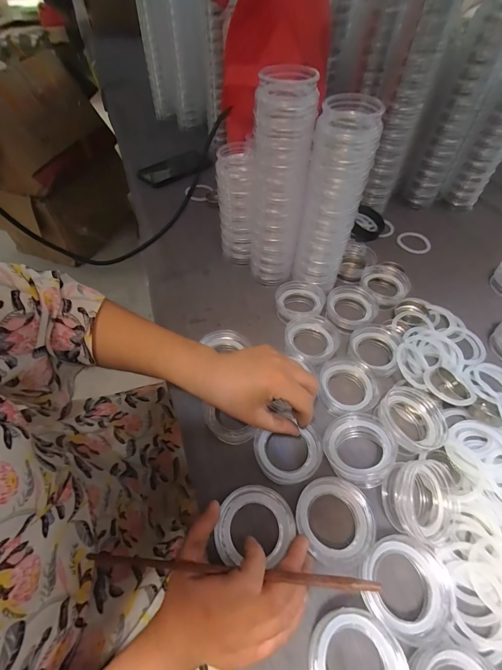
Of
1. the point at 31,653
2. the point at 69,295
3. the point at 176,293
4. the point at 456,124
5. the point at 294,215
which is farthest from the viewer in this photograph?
the point at 456,124

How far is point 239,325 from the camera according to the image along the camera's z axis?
456 mm

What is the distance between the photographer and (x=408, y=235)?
0.583m

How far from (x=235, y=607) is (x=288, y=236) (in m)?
0.397

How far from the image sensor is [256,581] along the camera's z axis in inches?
8.57

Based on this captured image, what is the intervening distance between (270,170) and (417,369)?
1.004ft

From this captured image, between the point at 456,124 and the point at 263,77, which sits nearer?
the point at 263,77

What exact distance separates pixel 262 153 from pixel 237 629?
44.5 centimetres

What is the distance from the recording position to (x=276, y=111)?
0.314 meters

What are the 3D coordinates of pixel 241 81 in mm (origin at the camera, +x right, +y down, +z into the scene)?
(-11, -311, 384)

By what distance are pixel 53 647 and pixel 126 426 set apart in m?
0.282

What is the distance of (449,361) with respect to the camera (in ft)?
1.328

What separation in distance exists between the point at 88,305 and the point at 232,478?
231 mm

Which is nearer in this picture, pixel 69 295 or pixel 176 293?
pixel 69 295

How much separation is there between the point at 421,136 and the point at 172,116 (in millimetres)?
740

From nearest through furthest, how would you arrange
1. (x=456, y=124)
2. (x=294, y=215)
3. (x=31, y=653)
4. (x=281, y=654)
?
(x=31, y=653)
(x=281, y=654)
(x=294, y=215)
(x=456, y=124)

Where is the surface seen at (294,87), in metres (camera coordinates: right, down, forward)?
(0.042, -0.243, 0.307)

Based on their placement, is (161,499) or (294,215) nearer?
(294,215)

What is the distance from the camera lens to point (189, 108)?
0.837m

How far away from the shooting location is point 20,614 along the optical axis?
0.718 feet

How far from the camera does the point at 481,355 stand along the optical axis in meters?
0.416

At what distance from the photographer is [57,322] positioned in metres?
0.305

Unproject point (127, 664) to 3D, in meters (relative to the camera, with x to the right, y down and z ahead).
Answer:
(-0.095, 0.251, 0.238)
